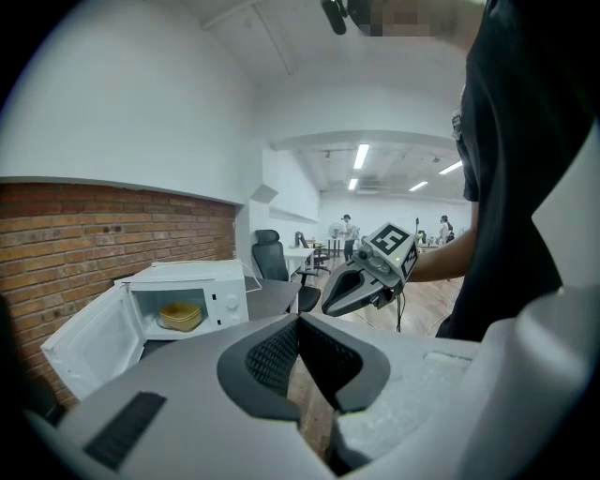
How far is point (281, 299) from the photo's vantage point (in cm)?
79.8

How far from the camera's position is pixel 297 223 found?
3.623 meters

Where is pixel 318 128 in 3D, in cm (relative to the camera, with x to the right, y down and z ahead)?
(18.3, -110.5, 119.7)

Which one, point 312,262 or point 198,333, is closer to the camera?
point 198,333

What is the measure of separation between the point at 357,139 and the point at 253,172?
3.782 feet

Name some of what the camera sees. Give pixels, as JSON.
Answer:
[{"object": "brick wall", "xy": [84, 234]}, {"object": "container", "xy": [181, 317]}]

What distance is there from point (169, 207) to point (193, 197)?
22.4 cm

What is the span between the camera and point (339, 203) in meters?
4.925

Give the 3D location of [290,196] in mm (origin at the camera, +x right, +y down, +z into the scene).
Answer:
(-196, -862, 2752)

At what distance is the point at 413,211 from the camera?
4.309 m

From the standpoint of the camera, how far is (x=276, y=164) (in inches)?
61.51

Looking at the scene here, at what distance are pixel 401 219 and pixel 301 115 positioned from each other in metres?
4.921

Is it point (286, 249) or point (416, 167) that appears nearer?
point (286, 249)

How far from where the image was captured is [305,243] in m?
3.484

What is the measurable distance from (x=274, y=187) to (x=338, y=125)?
950 mm

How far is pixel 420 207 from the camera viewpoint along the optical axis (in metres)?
4.221

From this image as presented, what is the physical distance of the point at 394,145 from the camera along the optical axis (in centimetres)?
248.6

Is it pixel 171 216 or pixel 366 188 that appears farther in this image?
pixel 366 188
